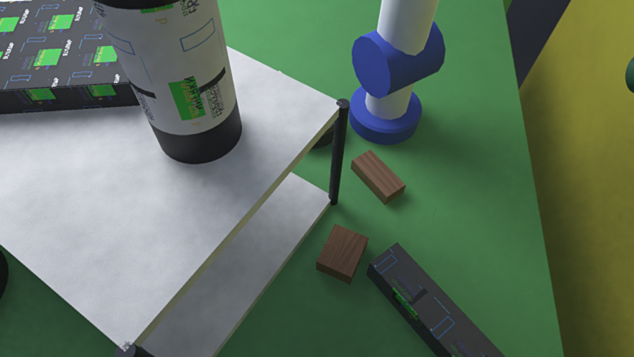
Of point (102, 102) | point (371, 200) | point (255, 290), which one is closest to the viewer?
point (102, 102)

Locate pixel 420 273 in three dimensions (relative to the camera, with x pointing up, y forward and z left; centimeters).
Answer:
(-10.7, 46.4, -11.8)

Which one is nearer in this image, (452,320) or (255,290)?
(452,320)

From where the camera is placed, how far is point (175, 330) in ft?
1.47

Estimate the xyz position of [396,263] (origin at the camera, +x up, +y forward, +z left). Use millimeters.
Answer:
(-97, 470, -91)

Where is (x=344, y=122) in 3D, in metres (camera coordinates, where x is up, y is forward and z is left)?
(0.057, 0.415, -0.028)

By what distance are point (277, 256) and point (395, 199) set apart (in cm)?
18.1

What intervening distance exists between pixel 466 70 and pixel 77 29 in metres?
0.58

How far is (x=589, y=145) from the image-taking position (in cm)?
69.4

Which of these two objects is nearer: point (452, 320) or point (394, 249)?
point (452, 320)

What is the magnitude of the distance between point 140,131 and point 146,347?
0.765 feet

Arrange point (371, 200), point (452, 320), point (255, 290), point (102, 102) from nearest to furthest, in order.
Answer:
point (102, 102)
point (452, 320)
point (255, 290)
point (371, 200)

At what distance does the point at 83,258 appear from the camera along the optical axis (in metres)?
0.31

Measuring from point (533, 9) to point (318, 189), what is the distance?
235.6cm

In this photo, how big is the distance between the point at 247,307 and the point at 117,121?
24.1cm

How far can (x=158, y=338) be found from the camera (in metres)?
0.44

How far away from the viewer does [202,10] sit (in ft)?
0.83

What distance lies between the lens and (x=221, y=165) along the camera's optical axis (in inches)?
14.03

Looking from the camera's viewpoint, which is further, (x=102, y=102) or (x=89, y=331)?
(x=89, y=331)

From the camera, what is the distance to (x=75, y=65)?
0.38m

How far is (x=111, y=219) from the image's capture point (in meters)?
0.33

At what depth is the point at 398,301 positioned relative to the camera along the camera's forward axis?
1.510 feet

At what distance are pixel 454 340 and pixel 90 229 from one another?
0.36 meters
